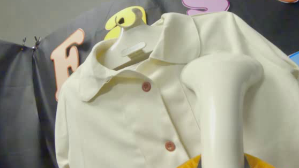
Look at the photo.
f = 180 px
[request] Range to the cream short-sleeved shirt seen at (130, 123) (cm)? Answer in JSON.
[reply] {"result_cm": 24.1}
[request] Tell me which of the cream garment steamer seen at (221, 118) and the spot at (140, 23) sits nearer to the lens. Answer in JSON.
[reply] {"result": "cream garment steamer seen at (221, 118)"}
[request] Estimate the camera's range to the spot at (149, 166). (Unit: cm) Answer in JSON.
[reply] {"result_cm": 21.1}
